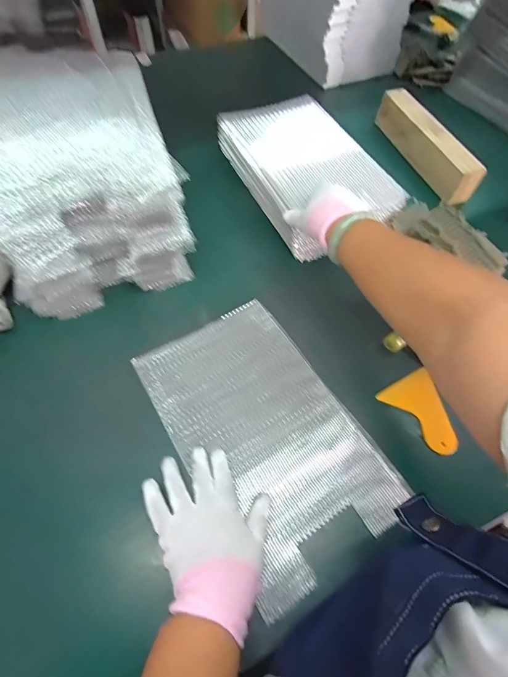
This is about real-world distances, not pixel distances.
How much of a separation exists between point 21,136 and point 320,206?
0.364 meters

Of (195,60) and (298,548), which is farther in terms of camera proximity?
(195,60)

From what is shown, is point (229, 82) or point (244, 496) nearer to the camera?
point (244, 496)

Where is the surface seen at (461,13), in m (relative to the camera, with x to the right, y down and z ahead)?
(0.654, -1.024, 1.140)

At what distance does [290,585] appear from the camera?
364mm

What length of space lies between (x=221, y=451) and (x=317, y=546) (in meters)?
0.145

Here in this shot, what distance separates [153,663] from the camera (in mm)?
285

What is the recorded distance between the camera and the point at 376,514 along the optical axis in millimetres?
398

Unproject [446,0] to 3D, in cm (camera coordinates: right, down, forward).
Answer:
(61.2, -107.3, 114.9)

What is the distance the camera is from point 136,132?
0.415 m

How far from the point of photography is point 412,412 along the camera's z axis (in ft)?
1.501

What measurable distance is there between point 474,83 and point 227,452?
0.968 metres

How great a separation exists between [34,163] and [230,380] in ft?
1.082

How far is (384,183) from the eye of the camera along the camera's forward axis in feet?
1.967

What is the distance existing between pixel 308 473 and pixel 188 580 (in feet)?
0.561

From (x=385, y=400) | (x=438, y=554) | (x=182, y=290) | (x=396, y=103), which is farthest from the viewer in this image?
(x=396, y=103)

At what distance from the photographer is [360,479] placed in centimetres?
41.6

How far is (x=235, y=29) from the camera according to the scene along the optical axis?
1.957 m

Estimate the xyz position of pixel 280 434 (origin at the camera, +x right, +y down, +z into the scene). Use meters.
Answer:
(0.033, 0.118, 0.445)

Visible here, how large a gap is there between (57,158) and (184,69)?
2.277 feet

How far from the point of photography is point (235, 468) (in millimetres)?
421

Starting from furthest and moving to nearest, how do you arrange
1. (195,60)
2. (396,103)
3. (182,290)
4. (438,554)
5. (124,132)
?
(195,60), (396,103), (182,290), (124,132), (438,554)

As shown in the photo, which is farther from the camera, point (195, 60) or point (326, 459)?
point (195, 60)
